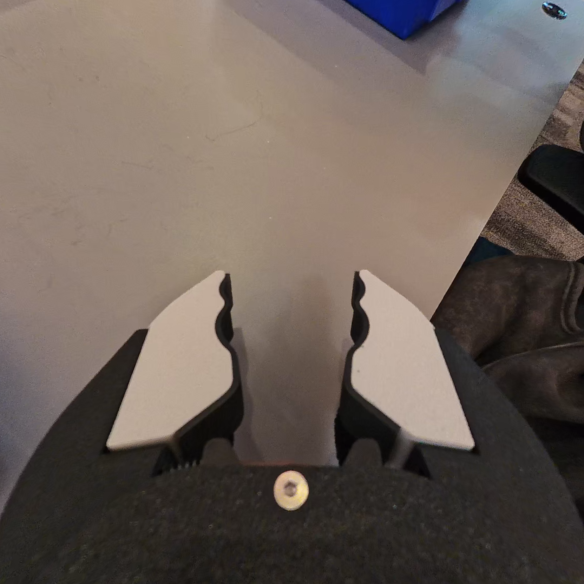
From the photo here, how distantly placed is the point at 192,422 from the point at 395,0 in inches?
15.79

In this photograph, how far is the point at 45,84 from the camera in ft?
0.714

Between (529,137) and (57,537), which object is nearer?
(57,537)

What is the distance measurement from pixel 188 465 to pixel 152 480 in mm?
17

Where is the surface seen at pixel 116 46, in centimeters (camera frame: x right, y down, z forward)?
(-14.8, -20.6, 24.1)

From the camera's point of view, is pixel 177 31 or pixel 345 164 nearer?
pixel 345 164

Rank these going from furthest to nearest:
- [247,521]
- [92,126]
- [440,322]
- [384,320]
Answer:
1. [440,322]
2. [92,126]
3. [384,320]
4. [247,521]

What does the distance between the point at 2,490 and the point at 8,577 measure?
0.138 metres

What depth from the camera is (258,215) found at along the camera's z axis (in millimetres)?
204

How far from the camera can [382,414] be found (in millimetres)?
65

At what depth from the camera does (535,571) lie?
0.042m

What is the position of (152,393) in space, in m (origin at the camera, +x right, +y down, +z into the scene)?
(-0.035, 0.025, 0.070)

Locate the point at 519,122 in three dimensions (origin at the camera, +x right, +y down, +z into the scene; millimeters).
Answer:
(228, -170, 282)

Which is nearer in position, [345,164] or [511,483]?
[511,483]

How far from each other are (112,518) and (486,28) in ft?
1.700

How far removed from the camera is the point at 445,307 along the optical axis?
0.261 meters

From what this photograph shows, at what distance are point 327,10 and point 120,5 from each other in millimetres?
202

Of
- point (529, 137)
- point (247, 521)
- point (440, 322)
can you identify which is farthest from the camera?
point (529, 137)

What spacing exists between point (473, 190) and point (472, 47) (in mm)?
206

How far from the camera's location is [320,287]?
0.628ft

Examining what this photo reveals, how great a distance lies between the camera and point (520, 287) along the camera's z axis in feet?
0.907

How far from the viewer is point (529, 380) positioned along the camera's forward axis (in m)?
0.206

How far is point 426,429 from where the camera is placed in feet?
0.203
